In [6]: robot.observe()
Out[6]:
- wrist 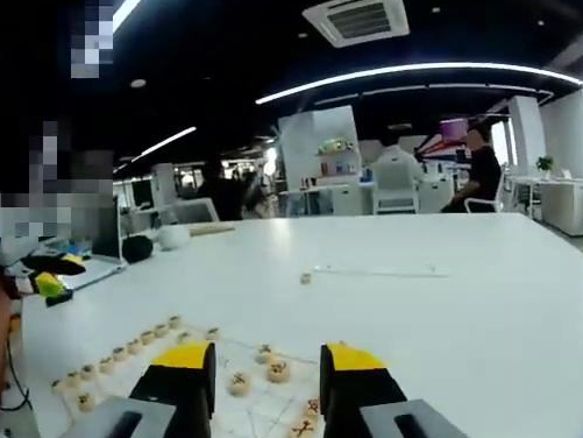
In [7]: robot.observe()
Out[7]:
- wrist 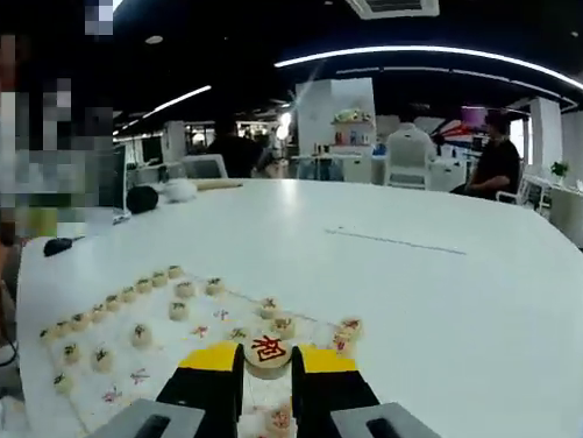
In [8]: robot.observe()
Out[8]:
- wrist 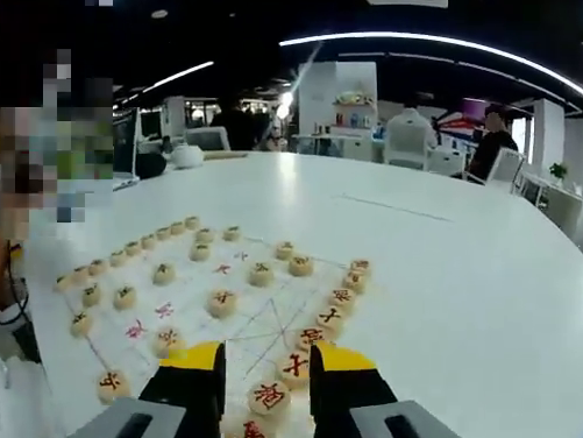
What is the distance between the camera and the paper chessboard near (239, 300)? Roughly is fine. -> ~9 in.
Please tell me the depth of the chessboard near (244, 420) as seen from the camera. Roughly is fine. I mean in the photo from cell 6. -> ~7 in.
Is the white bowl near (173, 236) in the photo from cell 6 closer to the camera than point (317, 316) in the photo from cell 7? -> No.
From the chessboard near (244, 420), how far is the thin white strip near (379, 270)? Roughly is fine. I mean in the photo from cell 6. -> ~15 in.
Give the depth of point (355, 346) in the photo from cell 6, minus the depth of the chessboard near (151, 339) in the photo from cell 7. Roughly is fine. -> 2 in.
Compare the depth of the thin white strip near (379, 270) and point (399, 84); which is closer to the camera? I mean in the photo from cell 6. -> The thin white strip near (379, 270).
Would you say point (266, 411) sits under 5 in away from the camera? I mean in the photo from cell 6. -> No.
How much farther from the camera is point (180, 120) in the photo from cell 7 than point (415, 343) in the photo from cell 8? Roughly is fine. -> 189 in.
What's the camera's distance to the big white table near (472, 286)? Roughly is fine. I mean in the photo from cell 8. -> ~9 in.
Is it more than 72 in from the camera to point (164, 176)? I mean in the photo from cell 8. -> No.
